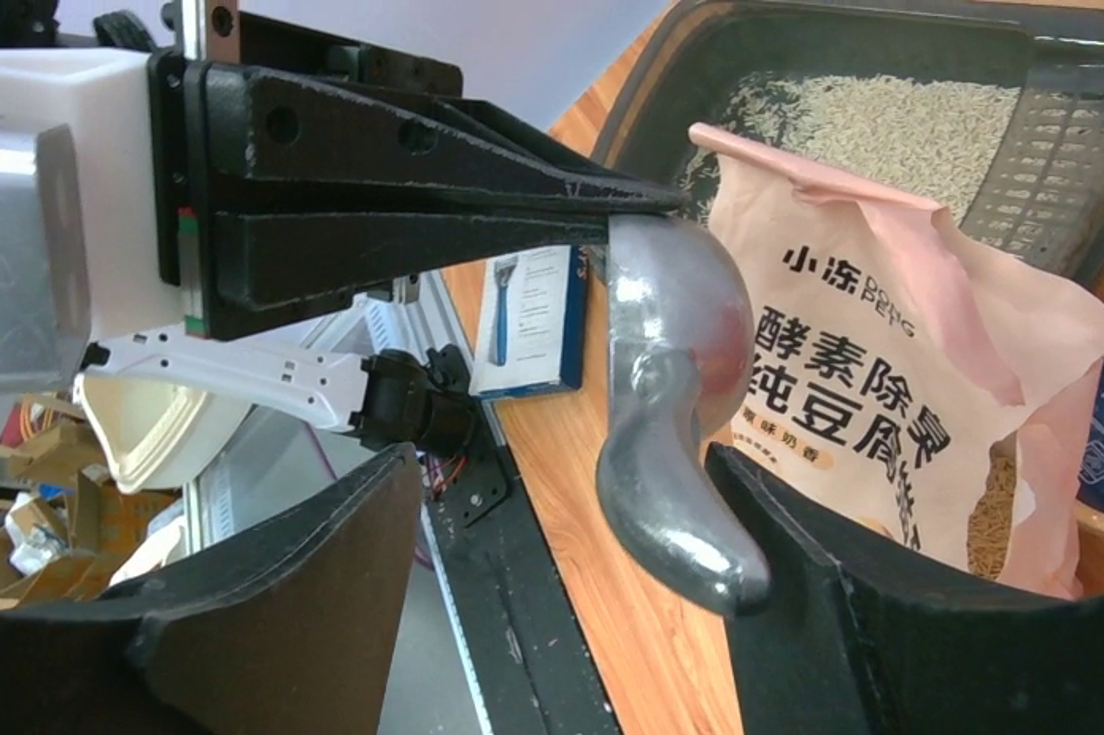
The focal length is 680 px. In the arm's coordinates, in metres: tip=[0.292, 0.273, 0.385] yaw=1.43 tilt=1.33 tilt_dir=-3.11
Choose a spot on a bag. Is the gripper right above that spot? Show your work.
Bag: at (936, 302)
Where the gripper would land: (897, 588)
Error right in the picture ≈ 0.076 m
Error up in the picture ≈ 0.058 m
Picture right, in the arm's axes = (cos(yaw), sin(yaw)) = (cos(1.43), sin(1.43)) = (0.140, 0.990)
Picture up, in the arm's axes = (-sin(yaw), cos(yaw)) = (-0.990, 0.140)
Move = error right × picture right + error up × picture up = 0.076 × (0.140, 0.990) + 0.058 × (-0.990, 0.140) = (-0.047, 0.083) m
Target = tip + move = (0.292, 0.273) + (-0.047, 0.083) = (0.245, 0.356) m
Distance to move = √((-0.047)² + 0.083²) = 0.095 m
Lined up (within 0.02 m)? 0.095 ≥ 0.02, so no
